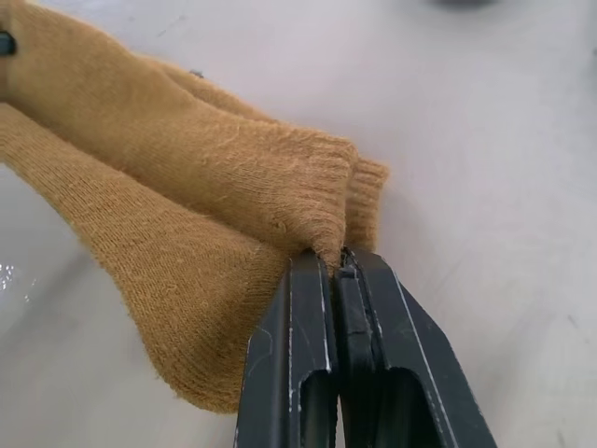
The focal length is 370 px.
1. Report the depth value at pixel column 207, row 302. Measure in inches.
about 3.4 in
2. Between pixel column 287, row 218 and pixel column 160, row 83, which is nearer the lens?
pixel column 287, row 218
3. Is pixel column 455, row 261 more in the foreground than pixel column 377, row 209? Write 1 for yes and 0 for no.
0
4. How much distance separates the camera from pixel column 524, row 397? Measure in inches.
about 4.4 in
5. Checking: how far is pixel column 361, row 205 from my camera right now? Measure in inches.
about 4.2 in
